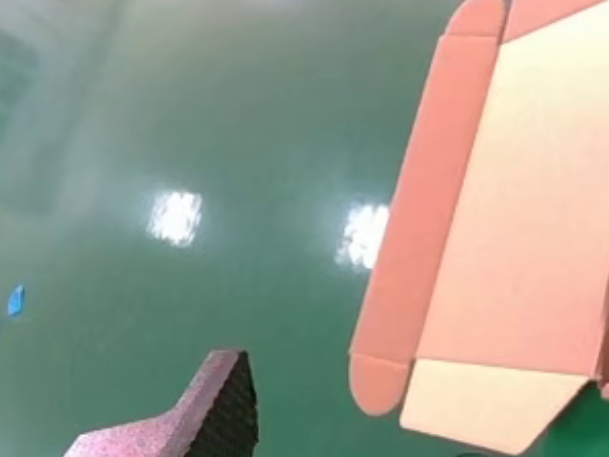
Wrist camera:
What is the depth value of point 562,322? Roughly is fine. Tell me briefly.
Somewhere near 481 millimetres.
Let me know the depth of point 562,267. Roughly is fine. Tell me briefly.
Close to 499 millimetres.
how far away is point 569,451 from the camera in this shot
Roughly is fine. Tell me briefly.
465 millimetres.
